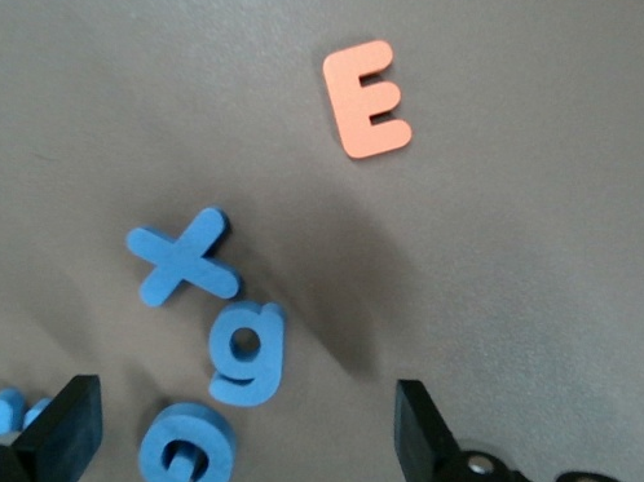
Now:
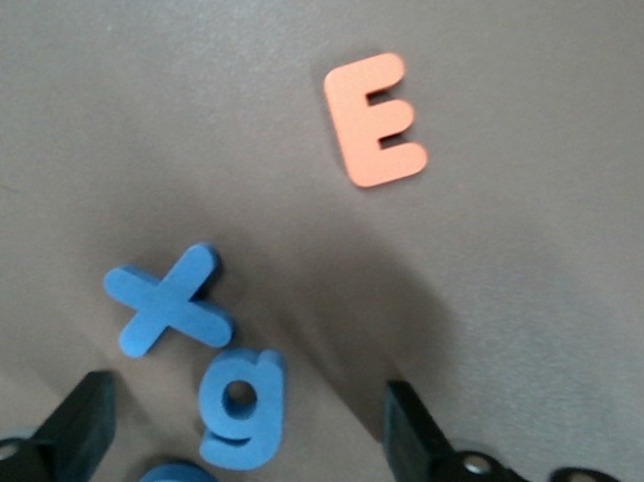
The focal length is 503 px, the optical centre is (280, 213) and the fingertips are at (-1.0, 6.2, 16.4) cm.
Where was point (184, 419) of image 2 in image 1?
[196, 361]
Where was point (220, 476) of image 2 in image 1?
[227, 411]
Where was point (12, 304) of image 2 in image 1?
[45, 260]
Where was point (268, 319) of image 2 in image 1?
[271, 275]
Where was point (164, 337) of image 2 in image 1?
[180, 289]
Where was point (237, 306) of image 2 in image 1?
[243, 263]
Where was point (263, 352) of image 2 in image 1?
[266, 303]
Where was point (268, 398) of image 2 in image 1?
[270, 344]
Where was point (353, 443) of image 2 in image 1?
[344, 387]
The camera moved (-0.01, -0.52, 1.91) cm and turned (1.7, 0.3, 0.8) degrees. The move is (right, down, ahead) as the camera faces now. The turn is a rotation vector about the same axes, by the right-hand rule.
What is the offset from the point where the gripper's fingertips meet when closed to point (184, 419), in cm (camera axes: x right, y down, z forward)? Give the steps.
Same point in image 1: (196, 361)
Lens distortion: small
With the camera's turn undone = (196, 361) rotated by (-1.7, -0.3, -0.8) degrees = (195, 379)
Shift in y = 379 − 419 = -40 px
Pixels from centre = 379 − 213 = 166 px
Depth = (focal length × move down − pixels from centre × move ahead) ÷ shift = (503 × (-0.52) − 166 × 1.91) ÷ (-40) = (-261.56 − 317.06) ÷ (-40) = -578.62 ÷ (-40) = 14.5 cm
Right of the camera = (x − centre x) × depth ÷ focal length = (184 − 280) × 14.5 ÷ 503 = -2.8 cm
Down from the camera = (y − centre y) × depth ÷ focal length = (419 − 213) × 14.5 ÷ 503 = 5.9 cm
From the fingertips = (right, down, depth) − fingertips = (-2.8, 5.9, 14.5) − (-1.0, 6.2, 16.4) = (-1.8, -0.3, -1.9) cm
Between the fingers? yes
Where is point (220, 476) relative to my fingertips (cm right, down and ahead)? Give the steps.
Same point in image 1: (227, 411)
Lens distortion: small
With the camera's turn undone = (227, 411) rotated by (-1.7, -0.3, -0.8) degrees = (227, 429)
Shift in y = 429 − 476 = -47 px
Pixels from centre = 429 − 213 = 216 px
Depth = (focal length × move down − pixels from centre × move ahead) ÷ shift = (503 × (-0.52) − 216 × 1.91) ÷ (-47) = (-261.56 − 412.56) ÷ (-47) = -674.12 ÷ (-47) = 14.3 cm
Right of the camera = (x − centre x) × depth ÷ focal length = (220 − 280) × 14.3 ÷ 503 = -1.7 cm
Down from the camera = (y − centre y) × depth ÷ focal length = (476 − 213) × 14.3 ÷ 503 = 7.5 cm
From the fingertips = (right, down, depth) − fingertips = (-1.7, 7.5, 14.3) − (-1.0, 6.2, 16.4) = (-0.7, 1.3, -2.1) cm
Between the fingers? maybe
